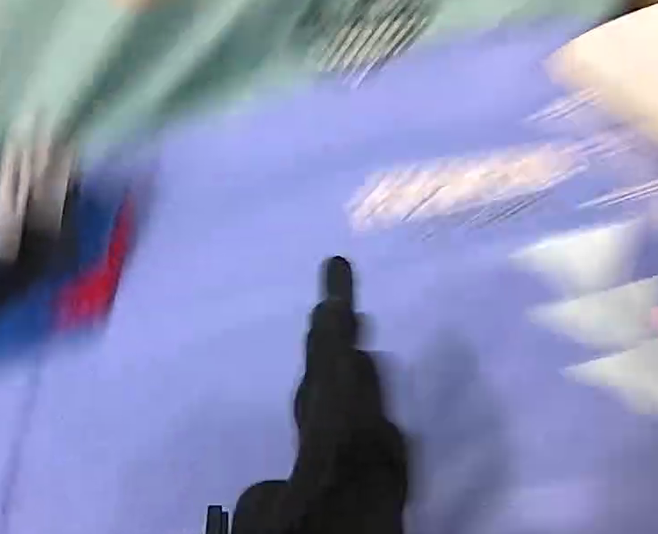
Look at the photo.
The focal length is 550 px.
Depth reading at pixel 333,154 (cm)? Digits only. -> 47.2
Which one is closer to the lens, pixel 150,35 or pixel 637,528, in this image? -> pixel 637,528
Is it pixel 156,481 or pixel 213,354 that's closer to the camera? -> pixel 156,481
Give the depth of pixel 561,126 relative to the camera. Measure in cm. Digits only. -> 45.2
